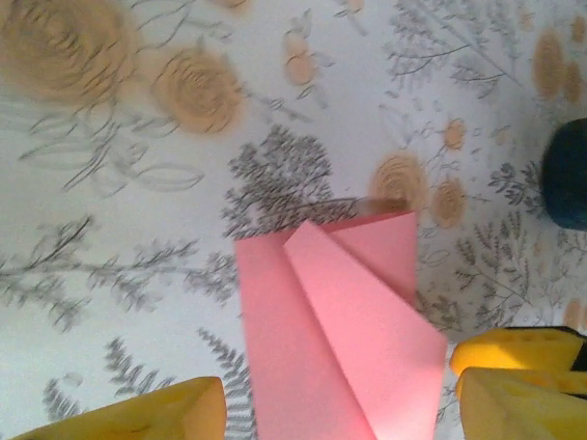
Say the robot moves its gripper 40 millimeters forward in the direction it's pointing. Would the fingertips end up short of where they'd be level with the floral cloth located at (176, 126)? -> yes
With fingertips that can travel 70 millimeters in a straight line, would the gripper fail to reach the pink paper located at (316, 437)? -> yes
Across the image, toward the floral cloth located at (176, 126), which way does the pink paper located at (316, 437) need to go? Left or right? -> left
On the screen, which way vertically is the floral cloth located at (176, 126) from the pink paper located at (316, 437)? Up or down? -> up
